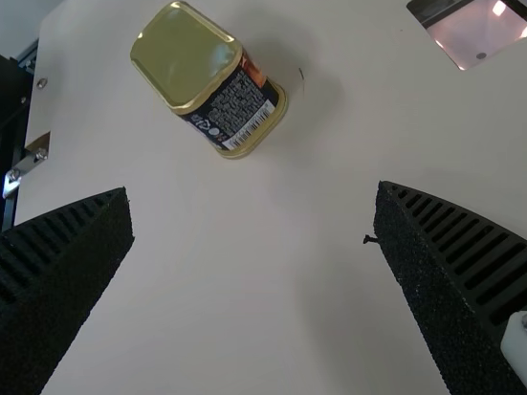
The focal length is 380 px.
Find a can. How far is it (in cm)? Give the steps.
Position in the image: (202, 71)
Opposite edges: (176, 114), (239, 43)
Size in pixels = √((239 − 176)² + (114 − 43)²) = 95 px
Physical size ≈ 4.8 cm
Depth = focal length × physical size ÷ size in pixels = 380 × 4.8 ÷ 95 = 19.2 cm
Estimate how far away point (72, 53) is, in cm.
41.3
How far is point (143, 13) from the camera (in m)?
0.364
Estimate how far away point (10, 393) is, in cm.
6.8
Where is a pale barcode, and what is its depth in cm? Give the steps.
Position in the image: (268, 107)
Opposite edges: (227, 148), (272, 104)
Size in pixels = √((272 − 227)² + (148 − 104)²) = 63 px
Physical size ≈ 3.6 cm
Depth = focal length × physical size ÷ size in pixels = 380 × 3.6 ÷ 63 = 21.7 cm
